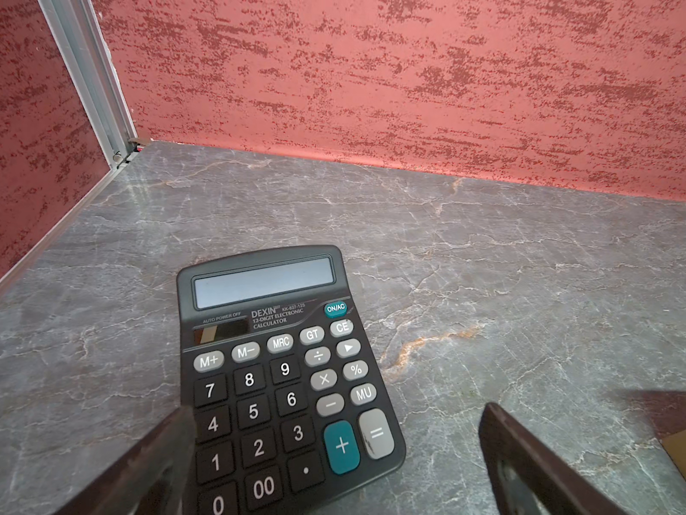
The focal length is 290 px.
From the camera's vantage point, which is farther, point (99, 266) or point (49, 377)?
point (99, 266)

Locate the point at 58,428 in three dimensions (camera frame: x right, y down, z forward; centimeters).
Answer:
(-16.2, 9.1, 16.0)

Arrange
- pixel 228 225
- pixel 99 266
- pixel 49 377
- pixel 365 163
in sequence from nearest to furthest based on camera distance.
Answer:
pixel 49 377 < pixel 99 266 < pixel 228 225 < pixel 365 163

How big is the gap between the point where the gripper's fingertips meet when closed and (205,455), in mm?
96

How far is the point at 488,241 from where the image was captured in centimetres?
33.4

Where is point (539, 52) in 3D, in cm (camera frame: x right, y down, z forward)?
(23.6, -23.2, 35.4)

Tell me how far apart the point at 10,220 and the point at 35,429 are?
22.7 centimetres

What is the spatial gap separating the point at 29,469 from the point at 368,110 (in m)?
0.43

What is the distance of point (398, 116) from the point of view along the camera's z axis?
40.3cm

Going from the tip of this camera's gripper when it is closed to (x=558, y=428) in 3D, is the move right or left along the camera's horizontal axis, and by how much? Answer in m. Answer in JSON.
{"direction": "right", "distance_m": 0.150}

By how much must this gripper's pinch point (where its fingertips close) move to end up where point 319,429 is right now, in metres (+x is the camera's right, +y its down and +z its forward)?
(-0.010, 0.041, 0.071)

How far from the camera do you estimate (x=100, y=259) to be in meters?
0.24

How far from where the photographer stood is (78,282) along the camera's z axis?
0.22 metres

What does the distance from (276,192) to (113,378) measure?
8.98 inches

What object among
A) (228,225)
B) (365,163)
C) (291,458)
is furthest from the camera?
(365,163)

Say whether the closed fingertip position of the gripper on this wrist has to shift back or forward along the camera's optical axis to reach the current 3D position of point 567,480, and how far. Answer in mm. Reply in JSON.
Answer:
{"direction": "back", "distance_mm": 29}

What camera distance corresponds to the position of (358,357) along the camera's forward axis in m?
0.19

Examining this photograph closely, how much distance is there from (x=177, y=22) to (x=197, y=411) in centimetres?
38.9

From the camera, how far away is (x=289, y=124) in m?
0.41

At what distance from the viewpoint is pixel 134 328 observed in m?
0.20

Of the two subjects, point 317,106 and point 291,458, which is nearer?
point 291,458

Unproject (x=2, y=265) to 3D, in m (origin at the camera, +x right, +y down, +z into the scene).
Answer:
(-0.329, 0.007, 0.270)

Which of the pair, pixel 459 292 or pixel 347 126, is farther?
pixel 347 126

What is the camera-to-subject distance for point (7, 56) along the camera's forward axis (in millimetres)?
260

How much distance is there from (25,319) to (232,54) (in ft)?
1.06

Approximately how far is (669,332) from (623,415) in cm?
12.5

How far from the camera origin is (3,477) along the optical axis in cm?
14.4
